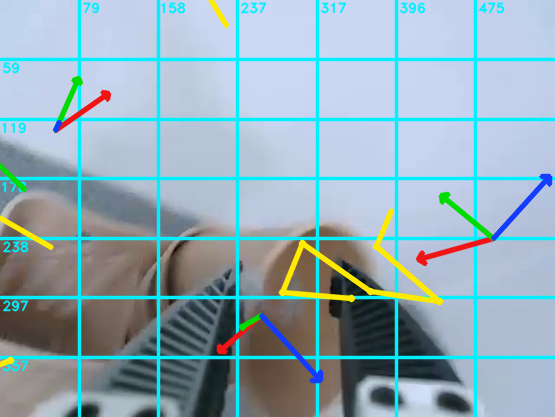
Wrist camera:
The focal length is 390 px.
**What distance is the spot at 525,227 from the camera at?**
Depth: 56.7 cm.

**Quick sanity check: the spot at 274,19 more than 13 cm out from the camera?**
Yes

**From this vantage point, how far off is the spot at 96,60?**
It's about 31.5 cm away.

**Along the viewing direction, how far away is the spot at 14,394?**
Roughly 22.8 cm from the viewpoint.

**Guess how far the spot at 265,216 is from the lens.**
The spot at 265,216 sits about 49.1 cm away.

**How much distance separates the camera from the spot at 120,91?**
Its depth is about 33.9 cm.

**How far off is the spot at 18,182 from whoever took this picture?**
I'd estimate 35.5 cm.

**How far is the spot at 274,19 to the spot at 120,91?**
Looks like 14.5 cm.

